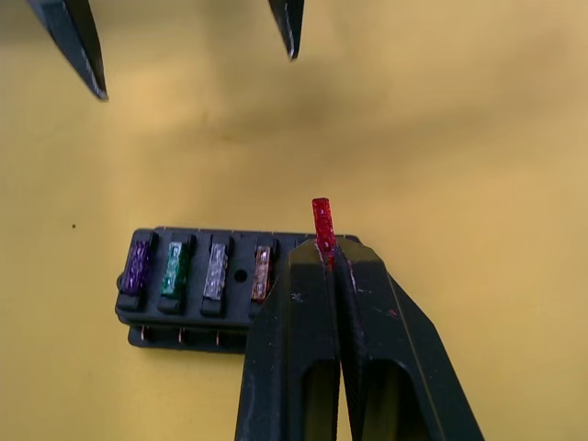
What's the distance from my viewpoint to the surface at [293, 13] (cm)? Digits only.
13.8
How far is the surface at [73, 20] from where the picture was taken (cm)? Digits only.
11.9
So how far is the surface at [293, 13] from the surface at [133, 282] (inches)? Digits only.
4.7
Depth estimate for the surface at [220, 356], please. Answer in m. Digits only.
0.153
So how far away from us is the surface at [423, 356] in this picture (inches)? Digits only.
2.4
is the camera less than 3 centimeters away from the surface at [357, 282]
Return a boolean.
False
